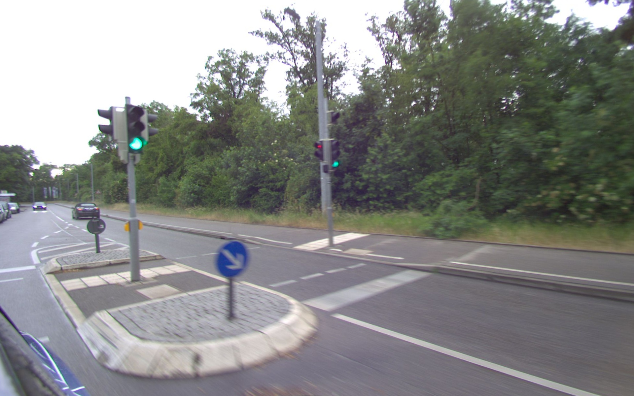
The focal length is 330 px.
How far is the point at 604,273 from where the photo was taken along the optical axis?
5683mm

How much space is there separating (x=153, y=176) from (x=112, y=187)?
18.5m

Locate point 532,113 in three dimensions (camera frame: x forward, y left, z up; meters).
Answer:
(11.76, -7.89, 2.89)

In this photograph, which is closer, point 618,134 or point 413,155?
point 618,134

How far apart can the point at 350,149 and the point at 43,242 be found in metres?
13.4

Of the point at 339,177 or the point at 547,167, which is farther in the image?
the point at 339,177

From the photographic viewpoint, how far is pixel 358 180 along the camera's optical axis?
51.3 feet

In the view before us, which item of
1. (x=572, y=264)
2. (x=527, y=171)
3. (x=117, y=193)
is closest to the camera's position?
(x=572, y=264)

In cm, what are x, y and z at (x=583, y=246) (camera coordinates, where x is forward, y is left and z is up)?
(779, -642, -113)

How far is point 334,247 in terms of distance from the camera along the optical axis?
972 centimetres

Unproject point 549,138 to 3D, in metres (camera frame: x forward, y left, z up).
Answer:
(10.57, -7.62, 1.82)

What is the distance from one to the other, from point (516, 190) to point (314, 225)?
741 centimetres

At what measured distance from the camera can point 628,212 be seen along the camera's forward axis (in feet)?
27.4

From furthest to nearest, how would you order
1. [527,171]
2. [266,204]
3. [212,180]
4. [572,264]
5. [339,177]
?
1. [212,180]
2. [266,204]
3. [339,177]
4. [527,171]
5. [572,264]

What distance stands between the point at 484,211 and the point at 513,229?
390 cm

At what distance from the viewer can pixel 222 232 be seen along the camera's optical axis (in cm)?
1456

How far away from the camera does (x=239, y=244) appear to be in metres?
11.7

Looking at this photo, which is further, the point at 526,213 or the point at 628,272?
the point at 526,213

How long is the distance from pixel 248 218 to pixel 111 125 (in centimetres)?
1180

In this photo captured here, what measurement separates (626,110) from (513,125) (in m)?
3.22

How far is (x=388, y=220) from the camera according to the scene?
1221 cm

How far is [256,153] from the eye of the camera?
22910 mm

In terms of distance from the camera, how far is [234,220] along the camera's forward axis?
1858 cm
